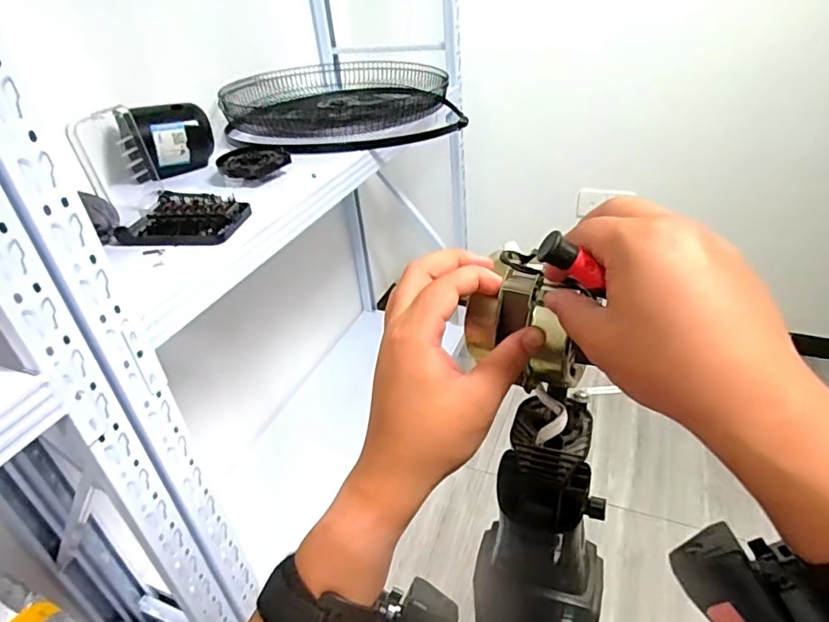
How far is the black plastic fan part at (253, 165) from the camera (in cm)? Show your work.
Edge pixels: (215, 162), (291, 162)
Real size ≈ 13.2 cm
Size in the image = 291 - 215 = 76 px
Focal length ≈ 530 px
Distance = focal length * real size / size in the image = 530 * 13.2 / 76 = 92.1 cm
